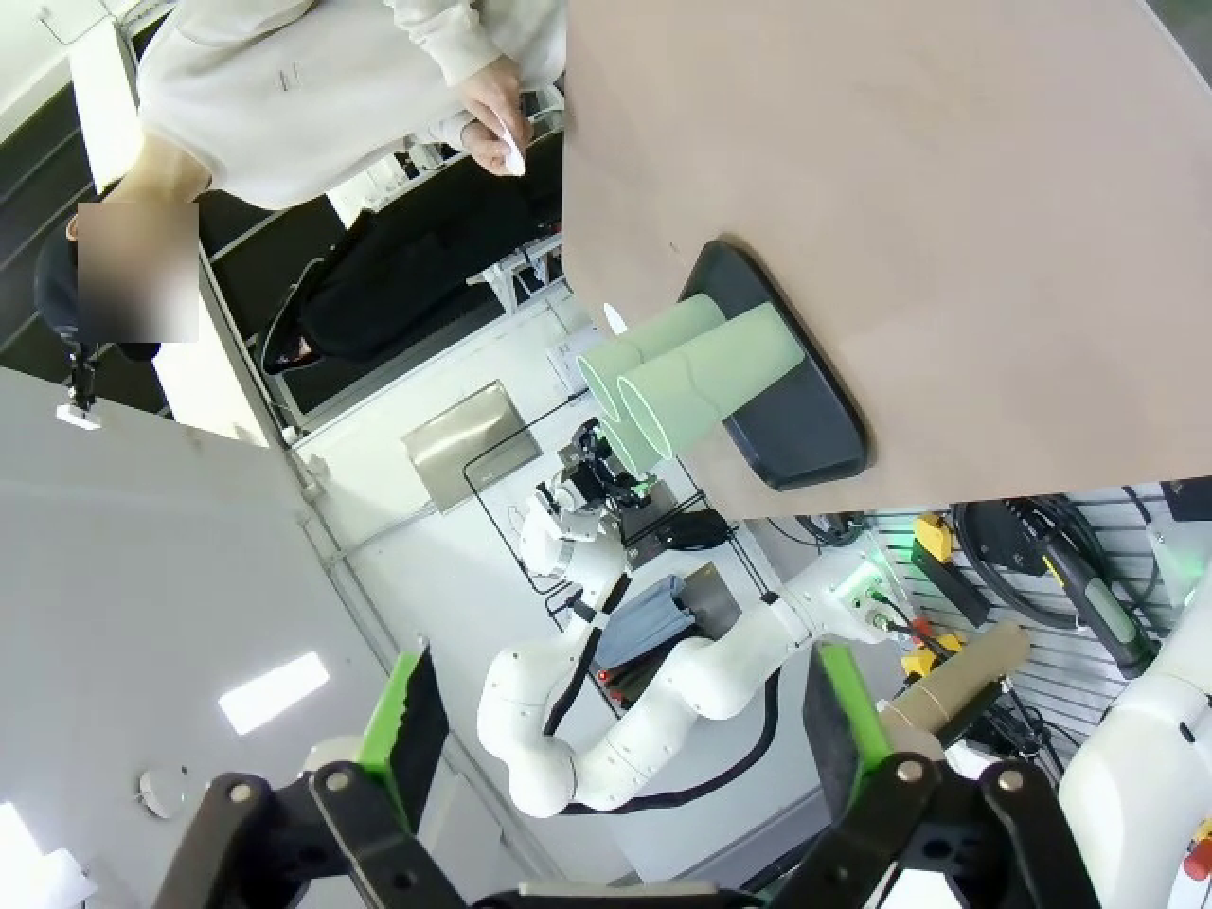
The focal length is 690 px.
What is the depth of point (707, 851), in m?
4.098
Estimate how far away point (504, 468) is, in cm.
454.6
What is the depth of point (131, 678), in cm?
173.4
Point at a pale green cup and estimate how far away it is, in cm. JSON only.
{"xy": [688, 389], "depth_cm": 56.8}
